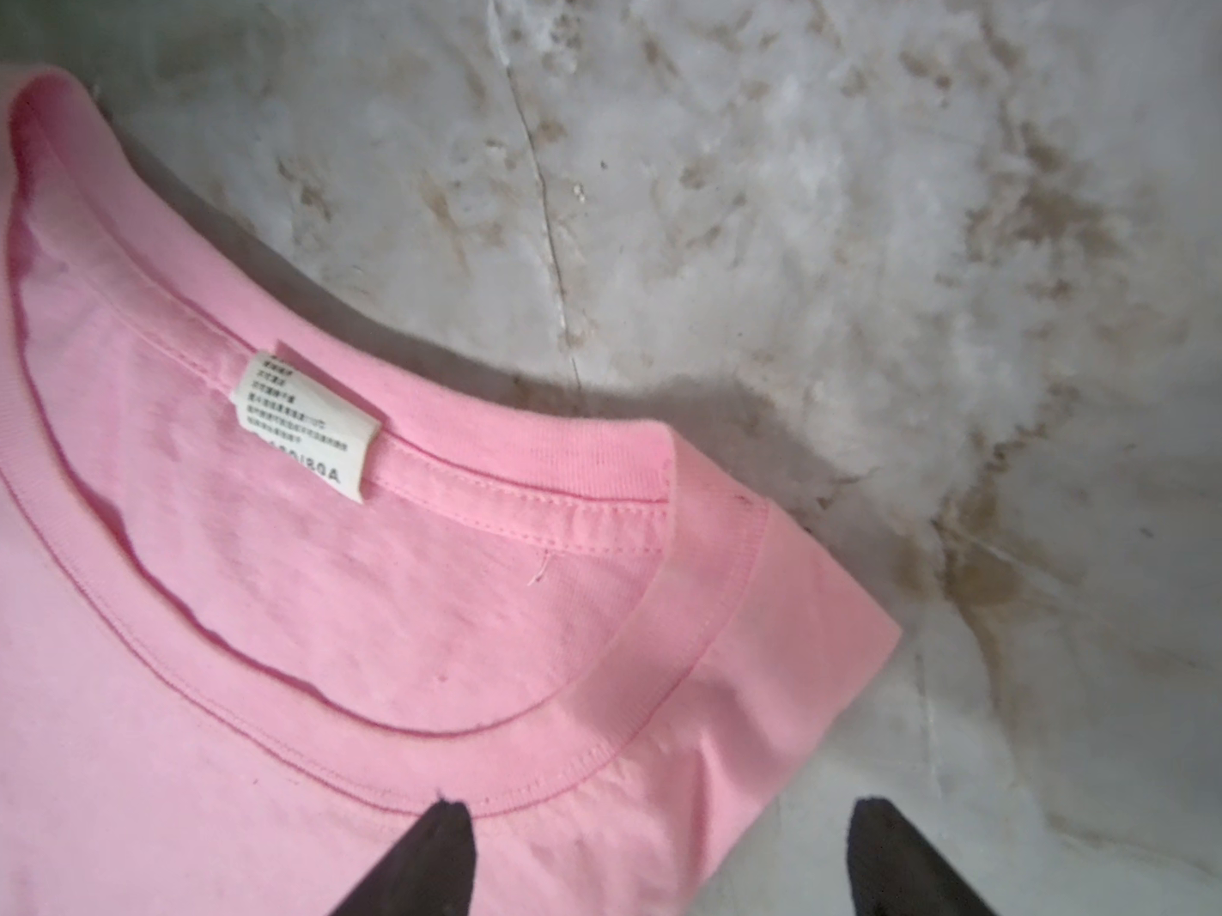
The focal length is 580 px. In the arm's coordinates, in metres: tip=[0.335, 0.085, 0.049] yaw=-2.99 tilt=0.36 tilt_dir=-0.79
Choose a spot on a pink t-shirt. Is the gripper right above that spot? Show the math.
Pink t-shirt: pixel (186, 666)
Spot straight below the gripper: (698, 726)
Gap right in the picture ≈ -0.125 m
Gap up in the picture ≈ 0.004 m
Picture right, in the arm's axes = (cos(yaw), sin(yaw)) = (cos(-2.99), sin(-2.99)) = (-0.989, -0.151)
Picture up, in the arm's axes = (-sin(yaw), cos(yaw)) = (0.151, -0.989)
Move = gap right × picture right + gap up × picture up = -0.125 × (-0.989, -0.151) + 0.004 × (0.151, -0.989) = (0.124, 0.015) m
Target = tip + move = (0.335, 0.085) + (0.124, 0.015) = (0.459, 0.100) m
Length of the move = √(0.124² + 0.015²) = 0.125 m
Lined up (within 0.02 m)? 0.125 ≥ 0.02, so no
